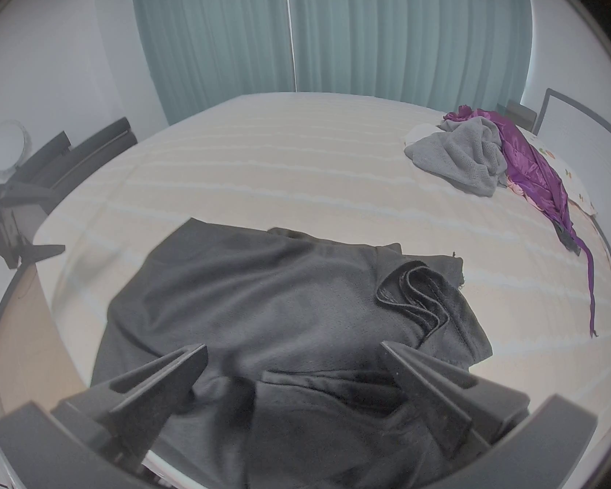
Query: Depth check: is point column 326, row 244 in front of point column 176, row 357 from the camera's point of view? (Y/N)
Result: N
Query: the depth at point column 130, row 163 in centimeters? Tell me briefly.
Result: About 41.5 centimetres from the camera.
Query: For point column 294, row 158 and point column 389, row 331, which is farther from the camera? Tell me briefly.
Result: Point column 294, row 158.
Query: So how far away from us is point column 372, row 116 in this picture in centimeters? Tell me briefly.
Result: I'd estimate 55.4 centimetres.
